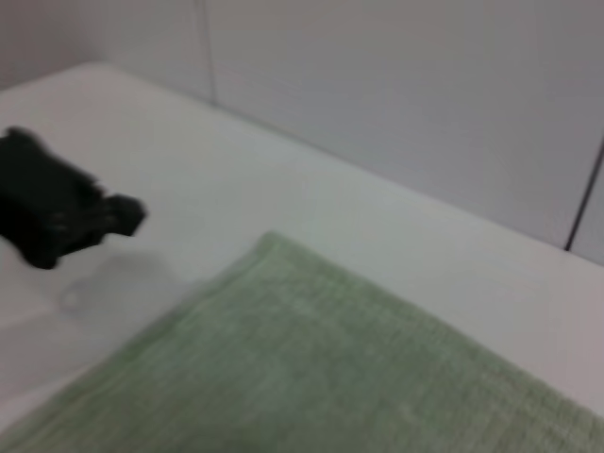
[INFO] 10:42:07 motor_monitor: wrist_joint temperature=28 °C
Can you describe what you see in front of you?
A green cloth lies spread out on a white surface, filling much of the lower part of my view. A blurry black object juts in from the left, and pale panels with dark vertical seams stand behind the surface.

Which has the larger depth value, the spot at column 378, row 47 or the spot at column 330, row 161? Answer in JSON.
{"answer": "spot at column 330, row 161"}

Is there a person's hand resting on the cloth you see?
No, there is no hand on the cloth.

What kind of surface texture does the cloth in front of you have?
Soft, fuzzy and slightly ribbed

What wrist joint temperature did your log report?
The log reported a wrist joint temperature of 28 °C.

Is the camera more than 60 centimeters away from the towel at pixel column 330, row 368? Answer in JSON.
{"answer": false}

